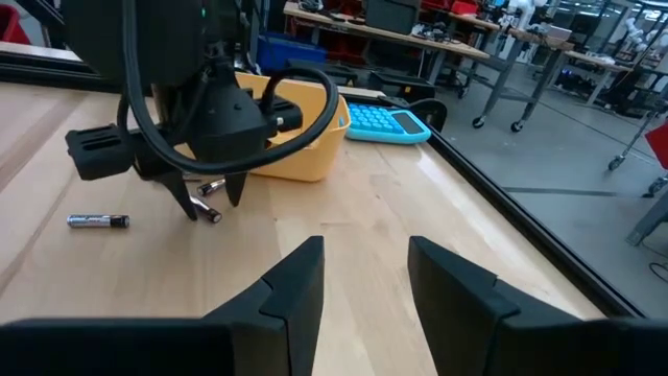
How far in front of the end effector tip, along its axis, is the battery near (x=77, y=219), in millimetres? Measured along the approach axis, the fingertips are short of the battery near (x=77, y=219) by 157 millimetres.
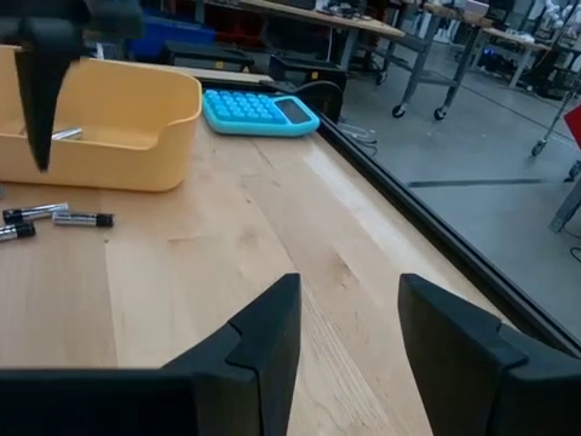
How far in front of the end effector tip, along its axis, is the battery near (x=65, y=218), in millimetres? Measured along the approach axis, the fingertips are short of the battery near (x=65, y=218) by 193 millimetres.
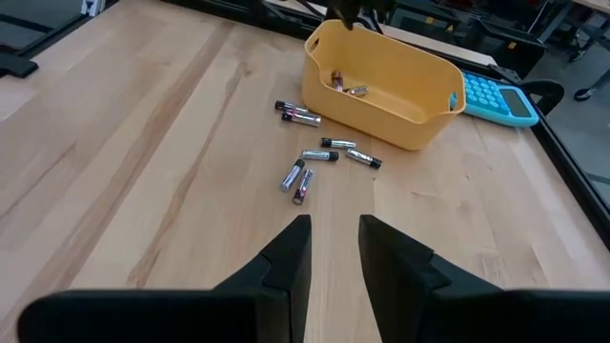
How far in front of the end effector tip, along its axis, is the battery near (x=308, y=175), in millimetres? Measured along the approach axis, the fingertips are short of the battery near (x=308, y=175) by 210 millimetres.
